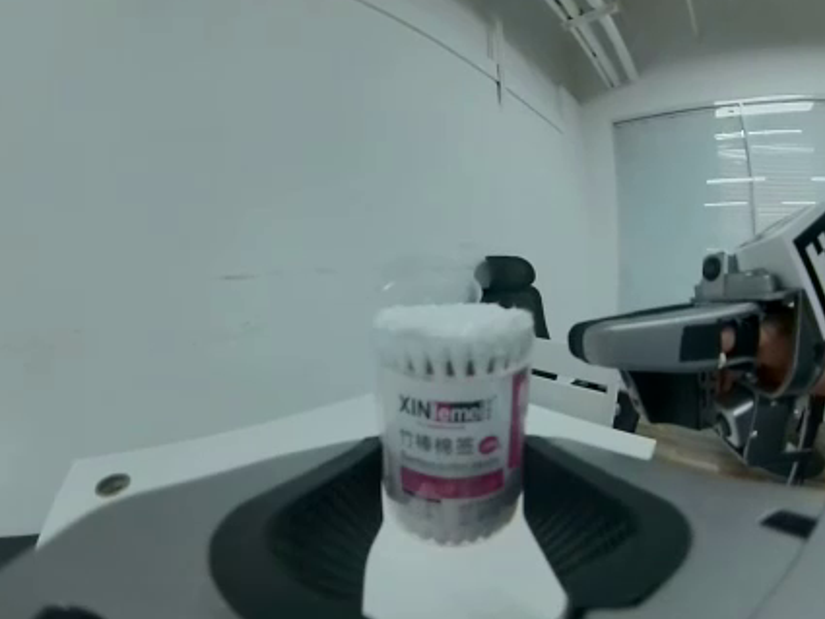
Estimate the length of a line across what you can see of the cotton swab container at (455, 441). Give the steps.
Real size ≈ 4.3 cm
Edges: (385, 422), (525, 422)
Apparent size = 525 − 385 = 140 px
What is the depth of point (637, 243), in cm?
223.1
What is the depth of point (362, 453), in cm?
8.3
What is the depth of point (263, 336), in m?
0.719
